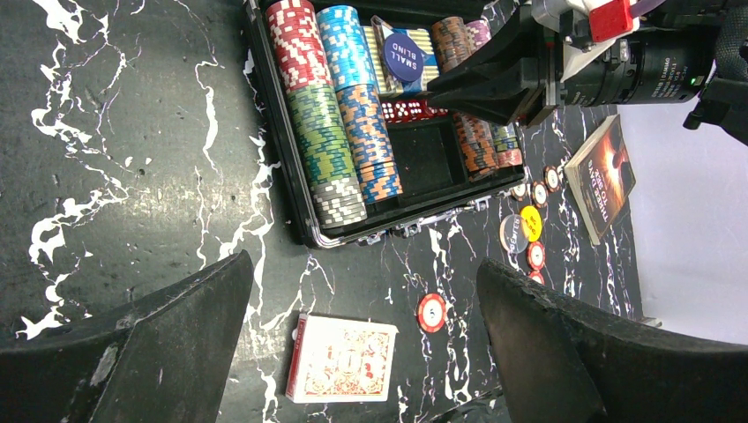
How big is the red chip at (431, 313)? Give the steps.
Physical span ≈ 4.0 cm
Opposite edges: (431, 293), (431, 332)
Span in the image = 332 − 293 = 39 px
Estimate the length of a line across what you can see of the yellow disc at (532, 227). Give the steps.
Physical span ≈ 4.9 cm
Opposite edges: (529, 205), (535, 241)
Span in the image = √((535 − 529)² + (241 − 205)²) = 36 px
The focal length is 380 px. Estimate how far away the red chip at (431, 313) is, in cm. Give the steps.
Depth = focal length × physical span ÷ span in the image = 380 × 4.0 ÷ 39 = 39.0 cm
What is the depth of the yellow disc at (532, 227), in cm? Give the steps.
Depth = focal length × physical span ÷ span in the image = 380 × 4.9 ÷ 36 = 51.7 cm
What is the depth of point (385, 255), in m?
0.372
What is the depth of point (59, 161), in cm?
23.3
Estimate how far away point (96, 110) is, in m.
0.247
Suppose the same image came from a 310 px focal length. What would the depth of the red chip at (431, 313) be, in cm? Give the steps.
Depth = focal length × physical span ÷ span in the image = 310 × 4.0 ÷ 39 = 31.8 cm
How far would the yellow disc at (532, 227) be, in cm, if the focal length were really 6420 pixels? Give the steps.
Depth = focal length × physical span ÷ span in the image = 6420 × 4.9 ÷ 36 = 873.8 cm
